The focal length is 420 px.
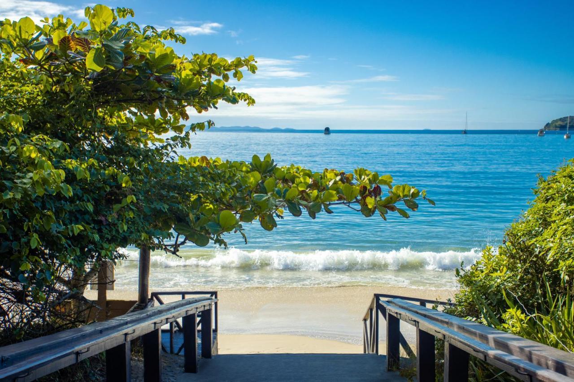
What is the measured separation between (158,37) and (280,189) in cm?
218

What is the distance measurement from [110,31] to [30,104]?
92cm

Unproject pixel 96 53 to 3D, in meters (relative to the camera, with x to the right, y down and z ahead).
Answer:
(-1.07, -0.77, 2.35)

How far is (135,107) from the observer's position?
3.48m

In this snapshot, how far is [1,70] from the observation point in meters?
2.89

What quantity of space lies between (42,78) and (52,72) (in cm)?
17

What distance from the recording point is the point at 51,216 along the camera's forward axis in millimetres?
2248

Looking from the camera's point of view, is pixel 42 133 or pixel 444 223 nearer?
pixel 42 133

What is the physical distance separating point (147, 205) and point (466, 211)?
93.6ft

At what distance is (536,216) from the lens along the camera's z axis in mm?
4953

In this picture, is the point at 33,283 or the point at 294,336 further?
the point at 294,336

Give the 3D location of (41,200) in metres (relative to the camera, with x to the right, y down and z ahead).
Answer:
(-1.39, 0.06, 2.37)

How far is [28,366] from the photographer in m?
1.57

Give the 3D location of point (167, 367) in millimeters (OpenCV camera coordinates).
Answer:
(-1397, 2071, 4902)

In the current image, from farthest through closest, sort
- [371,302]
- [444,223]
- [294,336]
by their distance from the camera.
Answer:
1. [444,223]
2. [294,336]
3. [371,302]

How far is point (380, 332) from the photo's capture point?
10766 millimetres

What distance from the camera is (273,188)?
331cm

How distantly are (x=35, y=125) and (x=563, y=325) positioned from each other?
4347 mm

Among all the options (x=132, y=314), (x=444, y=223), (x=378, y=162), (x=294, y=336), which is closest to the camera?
(x=132, y=314)

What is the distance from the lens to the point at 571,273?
13.4ft

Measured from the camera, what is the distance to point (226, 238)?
69.9 ft

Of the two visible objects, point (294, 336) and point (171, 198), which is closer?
point (171, 198)

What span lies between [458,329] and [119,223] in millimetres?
2209
